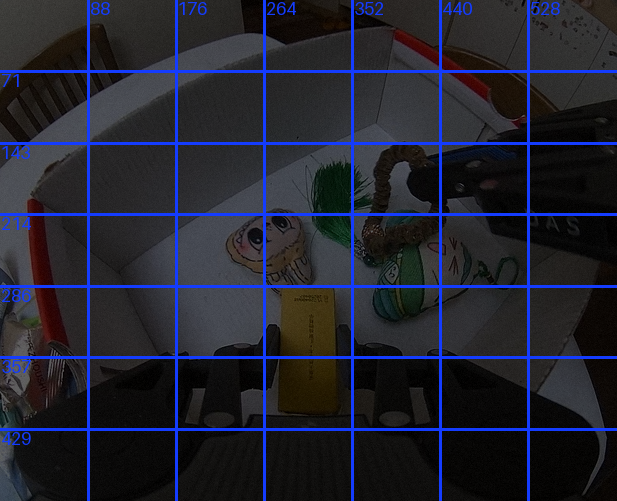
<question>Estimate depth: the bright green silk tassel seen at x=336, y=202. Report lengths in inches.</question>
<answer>9.0 inches.</answer>
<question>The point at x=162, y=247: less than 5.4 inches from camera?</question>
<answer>No.</answer>
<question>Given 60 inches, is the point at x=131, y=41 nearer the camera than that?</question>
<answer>Yes.</answer>
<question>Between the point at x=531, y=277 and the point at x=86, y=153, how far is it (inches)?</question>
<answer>11.9 inches.</answer>
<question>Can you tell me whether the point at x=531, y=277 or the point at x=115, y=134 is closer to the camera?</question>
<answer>The point at x=115, y=134.</answer>
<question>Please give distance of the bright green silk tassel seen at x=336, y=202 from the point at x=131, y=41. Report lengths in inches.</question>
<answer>41.8 inches.</answer>
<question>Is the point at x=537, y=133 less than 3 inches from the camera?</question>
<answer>No.</answer>
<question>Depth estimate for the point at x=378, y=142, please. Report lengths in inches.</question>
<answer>10.3 inches.</answer>
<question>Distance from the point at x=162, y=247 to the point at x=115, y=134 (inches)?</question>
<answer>4.1 inches.</answer>
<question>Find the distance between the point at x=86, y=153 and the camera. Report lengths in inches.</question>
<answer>4.8 inches.</answer>
